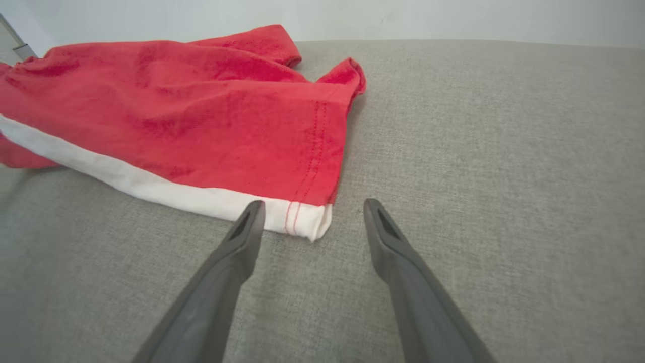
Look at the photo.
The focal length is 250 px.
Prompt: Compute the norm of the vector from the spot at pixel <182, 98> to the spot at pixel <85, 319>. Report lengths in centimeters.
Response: 15.2 centimeters

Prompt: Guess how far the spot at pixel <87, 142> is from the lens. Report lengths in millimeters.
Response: 165 millimeters

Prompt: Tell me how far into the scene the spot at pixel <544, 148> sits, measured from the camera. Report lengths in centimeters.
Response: 14.5 centimeters

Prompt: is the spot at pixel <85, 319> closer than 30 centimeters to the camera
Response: Yes

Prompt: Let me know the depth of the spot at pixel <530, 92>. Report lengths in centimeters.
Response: 18.7 centimeters

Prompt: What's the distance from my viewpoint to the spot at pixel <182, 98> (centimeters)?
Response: 18.1 centimeters

